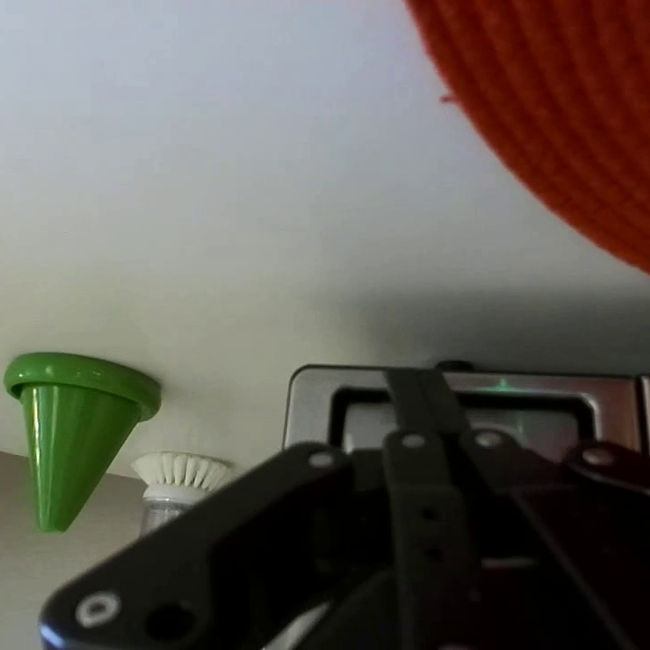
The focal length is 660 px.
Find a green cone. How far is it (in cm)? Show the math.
Position in the image: (87, 398)
Edges: (28, 446), (148, 418)
Size in the image = sqrt((148 - 28)**2 + (446 - 418)**2) = 123 px
Actual size ~ 5.6 cm
Depth = focal length * actual size / size in the image = 660 * 5.6 / 123 = 30.0 cm
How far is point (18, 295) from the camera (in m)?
0.225
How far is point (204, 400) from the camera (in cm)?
32.7
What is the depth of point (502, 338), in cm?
21.7
